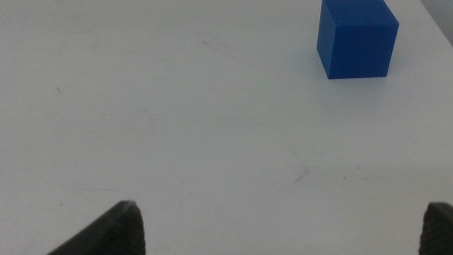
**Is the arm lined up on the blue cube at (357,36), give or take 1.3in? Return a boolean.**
false

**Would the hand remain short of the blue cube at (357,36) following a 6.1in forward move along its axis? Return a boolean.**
true

